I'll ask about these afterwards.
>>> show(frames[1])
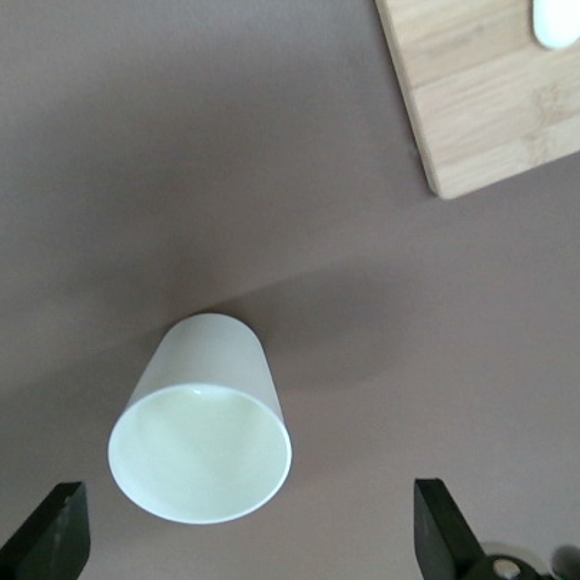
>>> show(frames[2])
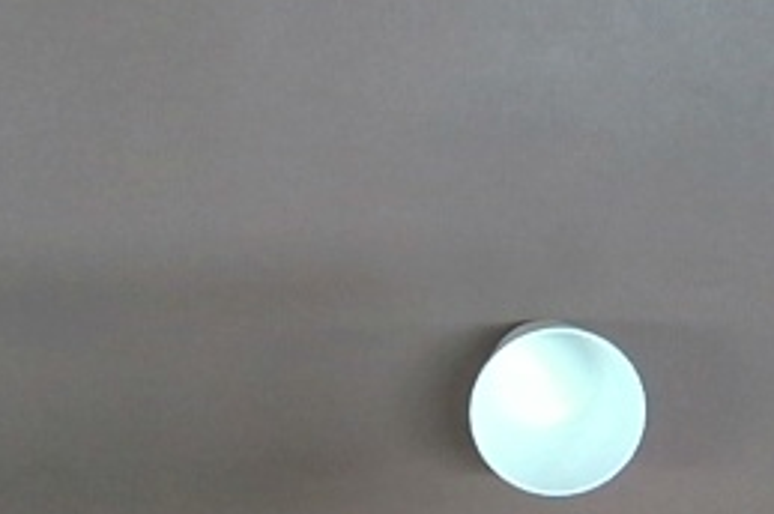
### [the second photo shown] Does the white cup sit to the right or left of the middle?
right

